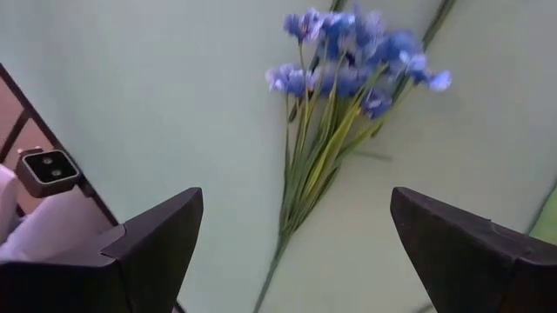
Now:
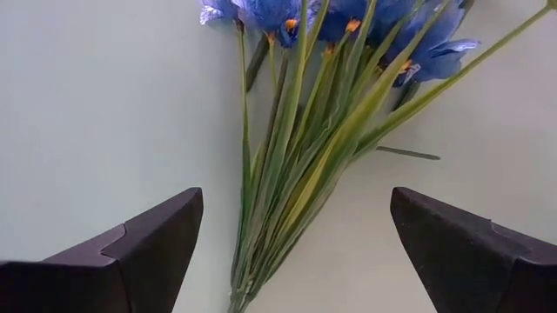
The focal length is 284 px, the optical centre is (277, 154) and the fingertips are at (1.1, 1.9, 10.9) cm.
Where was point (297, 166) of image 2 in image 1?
[309, 159]
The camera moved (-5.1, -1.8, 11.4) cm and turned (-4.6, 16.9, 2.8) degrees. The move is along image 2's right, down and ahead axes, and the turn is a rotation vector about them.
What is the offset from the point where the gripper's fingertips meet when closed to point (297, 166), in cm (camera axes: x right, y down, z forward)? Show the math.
In image 1: (309, 159)
Lens distortion: small
Without the rotation = (309, 159) rotated by (4.6, -16.9, -2.8) degrees = (224, 136)
Shift in x = 224 - 297 = -73 px
Pixels from centre = 224 - 277 = -53 px
Depth = (focal length · move right - pixels from centre · move ahead) / shift = (284 · (-5.1) - (-53) · 11.4) / (-73) = (-1448.4 - (-604.2)) / (-73) = -844.2 / (-73) = 11.6 cm
Right of the camera = (x - centre x) · depth / focal length = (297 - 277) · 11.6 / 284 = 0.8 cm
Down from the camera = (y - centre y) · depth / focal length = (166 - 154) · 11.6 / 284 = 0.5 cm
Offset = (right, down, depth) - fingertips = (0.8, 0.5, 11.6) - (1.1, 1.9, 10.9) = (-0.3, -1.4, 0.7) cm
Would closing now pinch that exact spot? maybe
